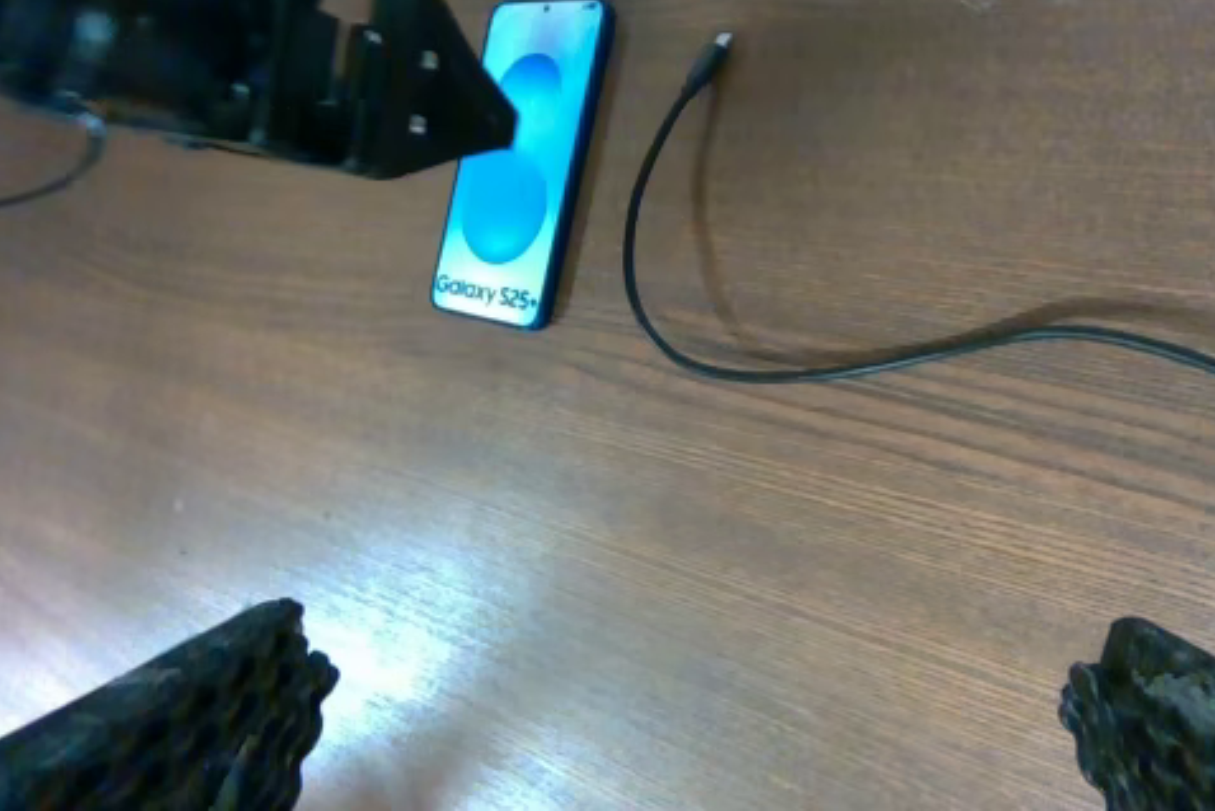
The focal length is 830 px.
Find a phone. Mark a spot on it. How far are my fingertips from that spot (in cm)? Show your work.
Where the fingertips would meet: at (707, 653), depth: about 9.5 cm
Phone: at (504, 240), depth: about 39.6 cm
Ahead = object depth - fingertip depth = 39.6 - 9.5 = 30.1 cm
Right of the fingertips: about -9.8 cm
Down from the fingertips: about -8.8 cm
Total distance = sqrt(ahead^2 + right^2 + down^2) = sqrt(30.1^2 + (-9.8)^2 + (-8.8)^2) = 32.9 cm
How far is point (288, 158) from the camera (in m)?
0.255
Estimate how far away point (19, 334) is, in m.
0.640
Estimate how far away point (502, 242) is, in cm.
39.7
